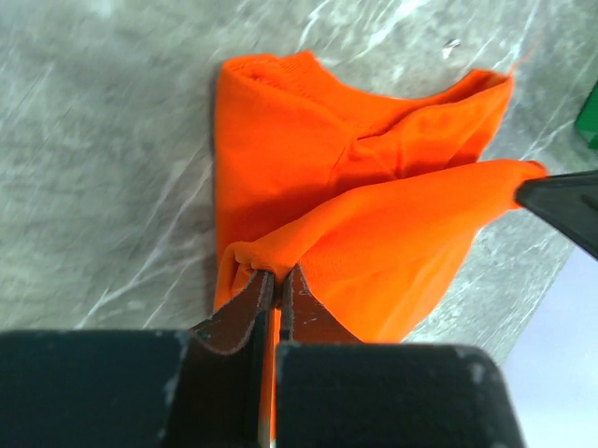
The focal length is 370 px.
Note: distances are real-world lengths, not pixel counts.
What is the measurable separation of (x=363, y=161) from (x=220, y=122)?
84 mm

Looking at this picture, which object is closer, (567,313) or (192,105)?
(192,105)

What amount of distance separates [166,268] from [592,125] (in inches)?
18.11

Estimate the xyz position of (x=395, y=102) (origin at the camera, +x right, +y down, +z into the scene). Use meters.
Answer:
(0.058, -0.074, 0.217)

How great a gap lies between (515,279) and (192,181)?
1.699 ft

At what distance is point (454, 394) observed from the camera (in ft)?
0.100

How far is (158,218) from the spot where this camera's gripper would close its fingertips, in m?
0.067

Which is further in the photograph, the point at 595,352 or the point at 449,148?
the point at 595,352

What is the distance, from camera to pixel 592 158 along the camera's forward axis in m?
0.497

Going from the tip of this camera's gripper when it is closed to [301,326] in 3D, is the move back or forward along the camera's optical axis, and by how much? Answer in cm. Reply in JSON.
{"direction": "back", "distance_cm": 6.7}

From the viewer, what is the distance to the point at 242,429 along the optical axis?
0.067 m

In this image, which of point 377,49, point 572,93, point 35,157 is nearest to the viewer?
point 35,157

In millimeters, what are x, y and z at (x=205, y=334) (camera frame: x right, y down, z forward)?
(-19, 23, 76)

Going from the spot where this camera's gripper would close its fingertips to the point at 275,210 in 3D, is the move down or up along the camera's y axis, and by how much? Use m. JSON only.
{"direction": "up", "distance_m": 0.026}

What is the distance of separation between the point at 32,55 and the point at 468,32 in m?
0.247

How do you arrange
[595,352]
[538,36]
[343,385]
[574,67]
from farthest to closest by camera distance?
[595,352], [574,67], [538,36], [343,385]

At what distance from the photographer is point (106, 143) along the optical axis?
145mm

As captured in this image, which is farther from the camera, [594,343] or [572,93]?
[594,343]

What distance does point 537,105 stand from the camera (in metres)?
0.342

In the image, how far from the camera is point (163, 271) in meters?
0.184

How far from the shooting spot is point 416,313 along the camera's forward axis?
0.289m

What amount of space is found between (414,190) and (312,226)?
0.071 m

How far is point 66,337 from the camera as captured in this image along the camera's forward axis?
0.034 metres

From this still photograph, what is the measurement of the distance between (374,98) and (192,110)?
0.104 metres

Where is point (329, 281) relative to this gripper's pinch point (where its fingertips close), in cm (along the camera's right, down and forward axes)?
(2.0, 0.7, 1.6)

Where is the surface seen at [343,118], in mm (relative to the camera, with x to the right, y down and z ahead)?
(25, -58, 196)

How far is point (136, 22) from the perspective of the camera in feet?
0.438
